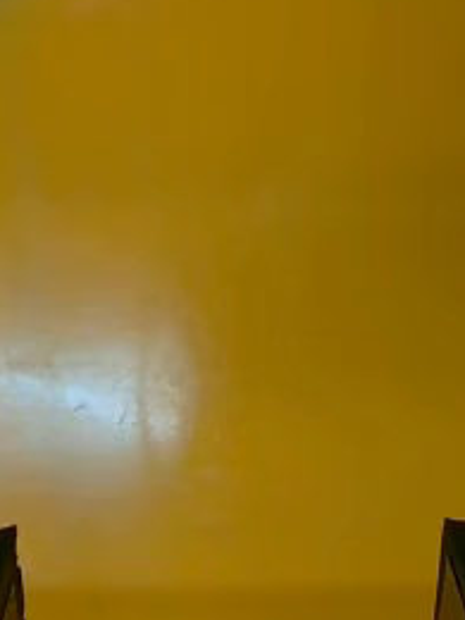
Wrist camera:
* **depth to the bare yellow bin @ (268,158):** 10 inches
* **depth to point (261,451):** 12 inches
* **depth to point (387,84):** 10 inches
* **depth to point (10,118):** 10 inches
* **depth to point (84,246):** 11 inches
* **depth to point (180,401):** 12 inches
